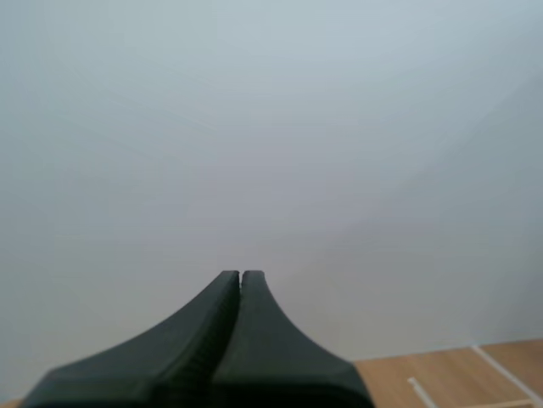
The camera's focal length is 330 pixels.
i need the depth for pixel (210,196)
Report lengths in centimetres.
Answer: roughly 49.0 cm
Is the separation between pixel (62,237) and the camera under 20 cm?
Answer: nope
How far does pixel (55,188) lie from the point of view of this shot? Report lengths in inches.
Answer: roughly 17.9 in
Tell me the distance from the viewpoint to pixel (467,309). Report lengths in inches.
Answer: roughly 23.8 in
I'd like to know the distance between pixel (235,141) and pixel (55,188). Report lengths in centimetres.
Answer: roughly 25.8 cm
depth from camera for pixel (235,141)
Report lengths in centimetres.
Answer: roughly 47.7 cm
